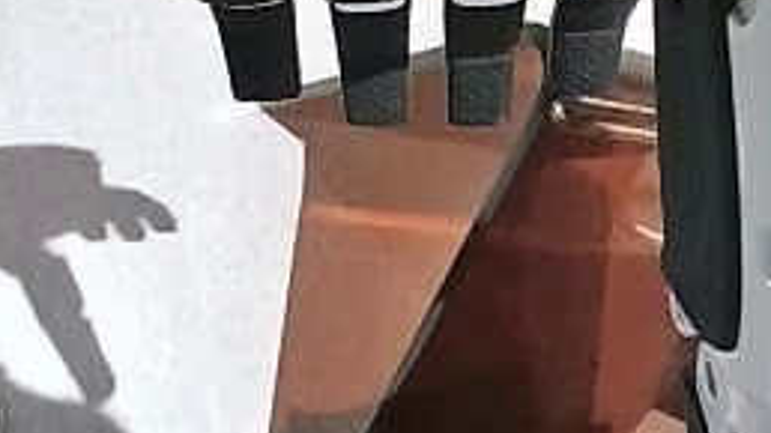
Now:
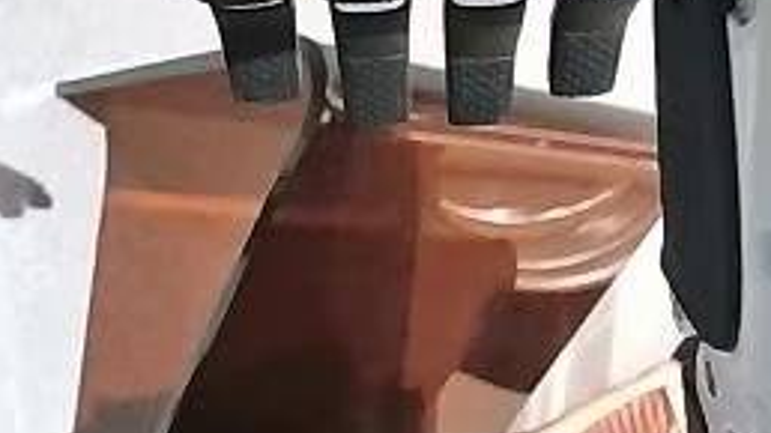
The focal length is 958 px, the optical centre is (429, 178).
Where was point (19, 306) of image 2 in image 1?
[221, 313]
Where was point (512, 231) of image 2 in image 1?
hidden
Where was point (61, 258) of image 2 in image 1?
[260, 265]
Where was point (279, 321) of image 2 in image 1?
[490, 330]
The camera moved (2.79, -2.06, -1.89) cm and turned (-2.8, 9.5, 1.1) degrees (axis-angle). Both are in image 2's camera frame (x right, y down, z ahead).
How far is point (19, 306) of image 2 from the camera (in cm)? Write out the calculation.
Match in image 1: (221, 313)
Lens distortion: small
Without the rotation = (221, 313) rotated by (2.8, -9.5, -1.1) degrees = (51, 277)
Parallax in x = 51 − 19 = 32 px
Pixels from centre = 51 − 429 = -378 px
Depth = (focal length × move right − pixels from centre × move ahead) / parallax = (958 × 2.79 − (-378) × (-1.89)) / 32 = (2672.82 − 714.42) / 32 = 1958.4 / 32 = 61.2 cm
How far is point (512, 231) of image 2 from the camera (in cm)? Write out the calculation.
Match in image 1: hidden, so can't triangulate
Depth ≈ 51.2 cm
